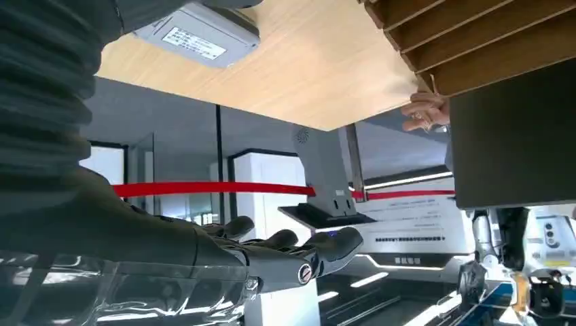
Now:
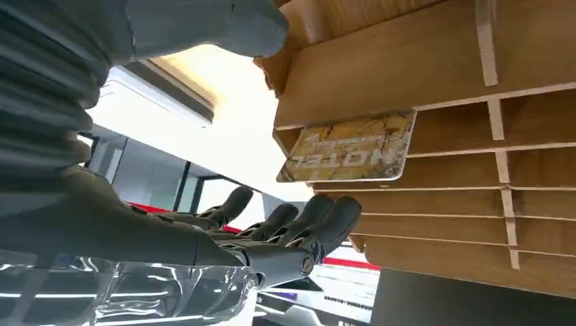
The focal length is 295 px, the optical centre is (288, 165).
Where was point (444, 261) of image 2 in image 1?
[514, 60]
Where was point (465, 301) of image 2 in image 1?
[538, 104]
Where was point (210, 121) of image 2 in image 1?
[258, 36]
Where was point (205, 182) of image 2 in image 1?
[235, 161]
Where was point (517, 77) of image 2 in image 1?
out of view
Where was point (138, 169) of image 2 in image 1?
[172, 164]
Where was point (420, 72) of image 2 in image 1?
out of view
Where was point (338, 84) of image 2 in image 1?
out of view
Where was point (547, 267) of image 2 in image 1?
out of view
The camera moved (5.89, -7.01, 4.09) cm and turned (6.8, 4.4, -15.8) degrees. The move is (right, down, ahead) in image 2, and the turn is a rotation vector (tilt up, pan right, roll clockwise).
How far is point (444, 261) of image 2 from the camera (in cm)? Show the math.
Same point in image 1: (514, 60)
Lens distortion: small
Corrected for the turn = (514, 60) rotated by (-6.8, -4.4, 15.8) degrees = (489, 159)
Parallax in y = 159 - 261 = -102 px
Pixels from centre = 159 - 165 = -6 px
Depth = (focal length · move down - pixels from centre · move ahead) / parallax = (295 · (-7.01) - (-6) · 4.09) / (-102) = (-2067.95 - (-24.54)) / (-102) = -2043.41 / (-102) = 20.0 cm
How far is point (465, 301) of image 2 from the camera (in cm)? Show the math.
Same point in image 1: (538, 104)
Lens distortion: small
Corrected for the turn = (538, 104) rotated by (-6.8, -4.4, 15.8) degrees = (503, 204)
Parallax in y = 204 - 301 = -97 px
Pixels from centre = 204 - 165 = 39 px
Depth = (focal length · move down - pixels from centre · move ahead) / parallax = (295 · (-7.01) - 39 · 4.09) / (-97) = (-2067.95 - 159.51) / (-97) = -2227.46 / (-97) = 23.0 cm
